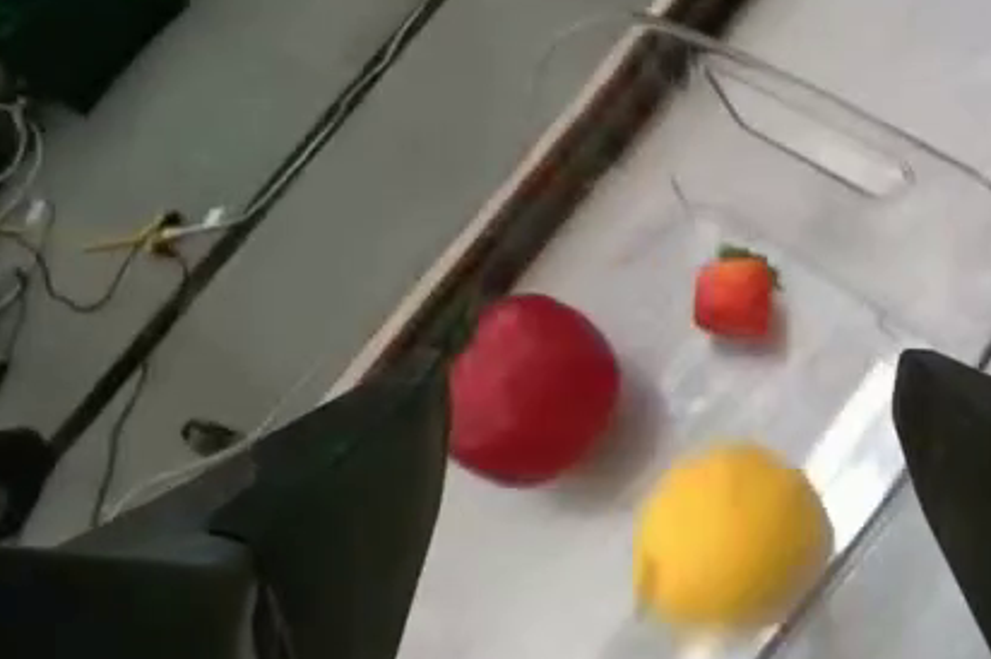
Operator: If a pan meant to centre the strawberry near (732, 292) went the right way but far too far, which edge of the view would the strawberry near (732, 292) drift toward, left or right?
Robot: left
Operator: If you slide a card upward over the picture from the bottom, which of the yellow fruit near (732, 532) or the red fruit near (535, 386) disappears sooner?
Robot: the yellow fruit
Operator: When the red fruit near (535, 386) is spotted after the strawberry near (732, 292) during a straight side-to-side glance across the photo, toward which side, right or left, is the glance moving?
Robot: left
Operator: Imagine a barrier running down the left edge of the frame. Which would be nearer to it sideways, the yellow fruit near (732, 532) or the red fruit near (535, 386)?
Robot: the red fruit
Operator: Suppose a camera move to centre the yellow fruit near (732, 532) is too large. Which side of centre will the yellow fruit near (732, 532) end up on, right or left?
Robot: left
